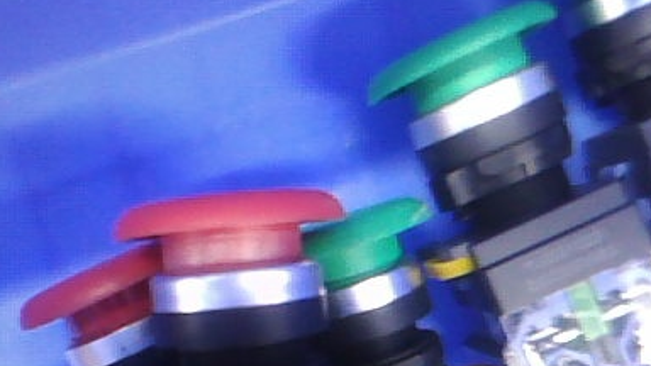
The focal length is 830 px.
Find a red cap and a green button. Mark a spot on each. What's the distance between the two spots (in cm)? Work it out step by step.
Red cap: pixel (239, 229), depth: about 12.7 cm
Green button: pixel (485, 51), depth: about 15.2 cm
Offset across the image: about 5.6 cm
Depth offset = 15.2 - 12.7 = 2.5 cm
Total distance = sqrt(offset across the image^2 + depth offset^2) = sqrt(5.6^2 + 2.5^2) = 6.1 cm
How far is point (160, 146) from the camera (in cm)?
18.0
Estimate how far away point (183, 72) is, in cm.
17.9
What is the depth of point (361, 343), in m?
0.155
